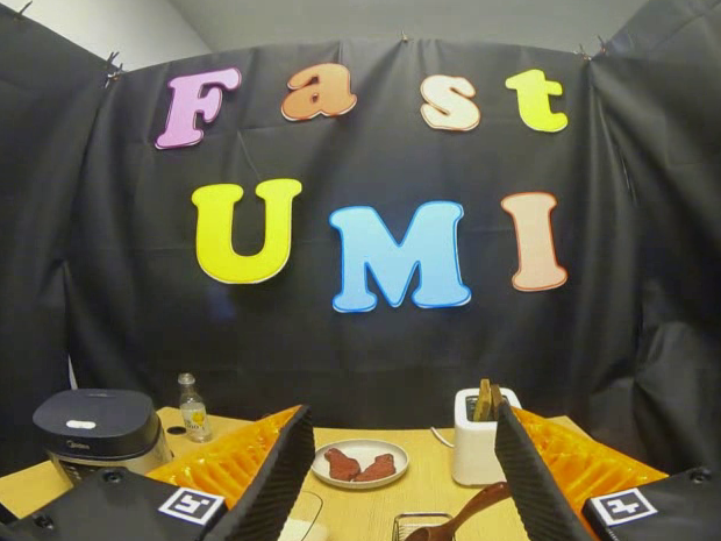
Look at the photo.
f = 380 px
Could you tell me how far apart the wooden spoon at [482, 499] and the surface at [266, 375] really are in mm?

Roughly 786 mm.

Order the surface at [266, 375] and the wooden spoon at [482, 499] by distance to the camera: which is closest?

The wooden spoon at [482, 499].

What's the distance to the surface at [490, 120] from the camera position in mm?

Roughly 1005 mm.

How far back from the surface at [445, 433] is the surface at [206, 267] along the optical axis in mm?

Roughly 178 mm.

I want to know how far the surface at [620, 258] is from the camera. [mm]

Roughly 877 mm.

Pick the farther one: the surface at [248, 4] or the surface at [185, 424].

The surface at [248, 4].

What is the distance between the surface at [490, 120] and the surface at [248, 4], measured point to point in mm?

Roughly 2045 mm.

